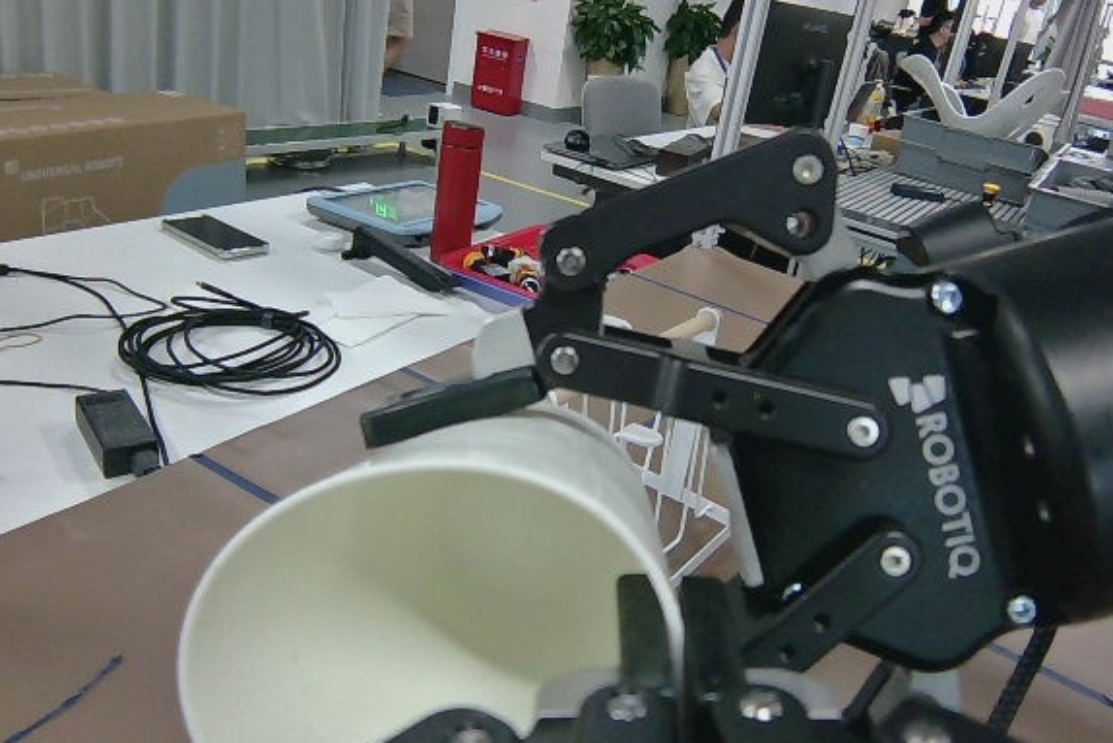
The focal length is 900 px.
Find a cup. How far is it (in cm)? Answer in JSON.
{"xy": [439, 577], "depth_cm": 20.6}
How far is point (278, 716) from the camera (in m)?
0.17
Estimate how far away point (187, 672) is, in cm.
15.5
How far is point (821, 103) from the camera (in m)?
2.34
